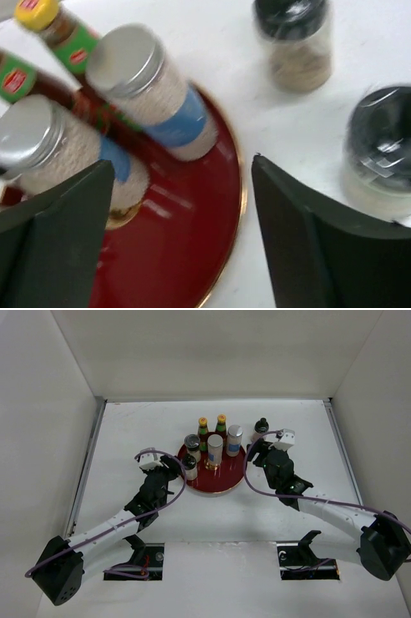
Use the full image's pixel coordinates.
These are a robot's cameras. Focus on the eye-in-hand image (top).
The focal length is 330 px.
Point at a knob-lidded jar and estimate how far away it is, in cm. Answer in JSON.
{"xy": [292, 24], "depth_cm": 25.4}
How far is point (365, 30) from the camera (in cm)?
34.4
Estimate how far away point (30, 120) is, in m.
0.242
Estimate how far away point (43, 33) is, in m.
0.242
